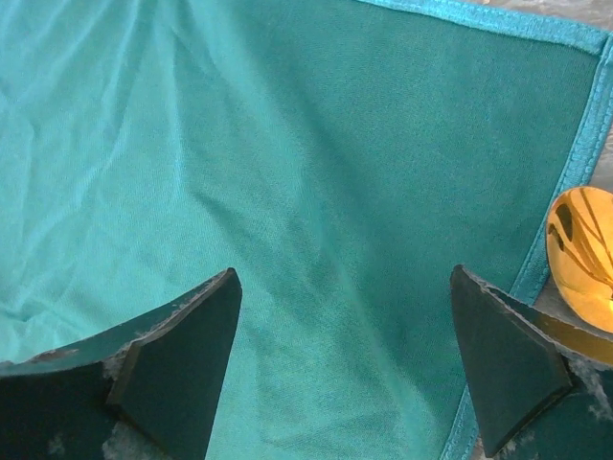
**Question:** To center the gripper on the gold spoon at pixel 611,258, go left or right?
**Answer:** right

